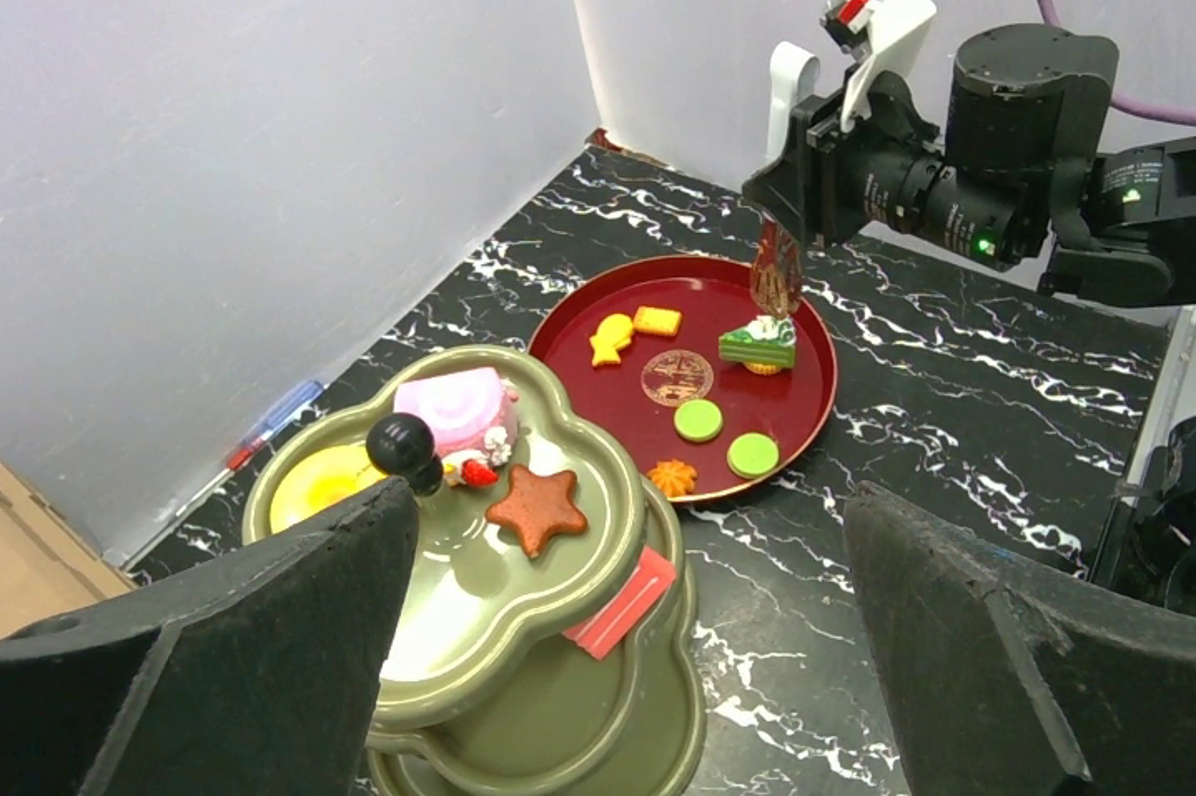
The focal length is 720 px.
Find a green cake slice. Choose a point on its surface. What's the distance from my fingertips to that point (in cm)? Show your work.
Where the fingertips would meet: at (627, 489), depth ≈ 14.9 cm
Green cake slice: at (757, 343), depth ≈ 67.5 cm
Ahead = object depth - fingertip depth = 67.5 - 14.9 = 52.6 cm
Right of the fingertips ≈ 11.3 cm
Down from the fingertips ≈ -7.5 cm
Total distance = √(ahead² + right² + down²) = √(52.6² + 11.3² + (-7.5)²) = 54.3 cm
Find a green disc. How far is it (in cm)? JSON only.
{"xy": [697, 414], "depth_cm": 67.5}
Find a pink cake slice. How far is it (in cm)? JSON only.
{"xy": [458, 401], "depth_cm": 36.8}
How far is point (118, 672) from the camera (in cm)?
6.5
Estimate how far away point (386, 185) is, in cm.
75.0
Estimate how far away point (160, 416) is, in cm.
64.7
